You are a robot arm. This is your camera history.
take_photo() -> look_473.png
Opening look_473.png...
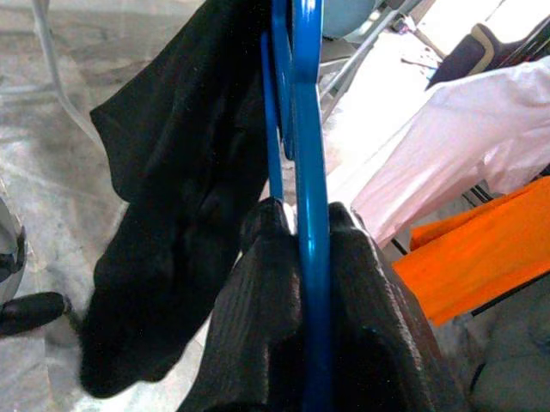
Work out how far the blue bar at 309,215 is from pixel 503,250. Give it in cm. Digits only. 70.0
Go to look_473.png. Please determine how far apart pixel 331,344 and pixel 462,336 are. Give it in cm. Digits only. 121.4
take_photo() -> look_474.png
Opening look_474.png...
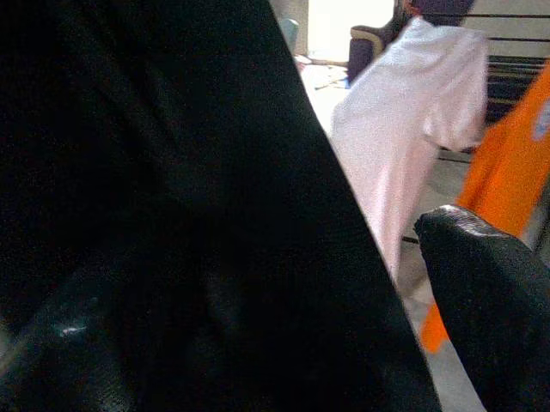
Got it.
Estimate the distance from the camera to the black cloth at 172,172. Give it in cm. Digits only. 8.8
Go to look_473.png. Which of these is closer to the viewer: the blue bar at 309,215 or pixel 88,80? blue bar at 309,215
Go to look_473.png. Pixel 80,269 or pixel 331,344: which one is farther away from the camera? pixel 80,269
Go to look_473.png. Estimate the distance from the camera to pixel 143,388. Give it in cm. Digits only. 68.6
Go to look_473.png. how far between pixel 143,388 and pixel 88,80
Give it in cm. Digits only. 89.0
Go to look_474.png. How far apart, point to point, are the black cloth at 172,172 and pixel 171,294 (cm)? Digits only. 3.1
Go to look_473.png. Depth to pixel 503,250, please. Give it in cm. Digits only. 63.0
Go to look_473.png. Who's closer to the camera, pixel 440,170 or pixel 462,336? pixel 440,170
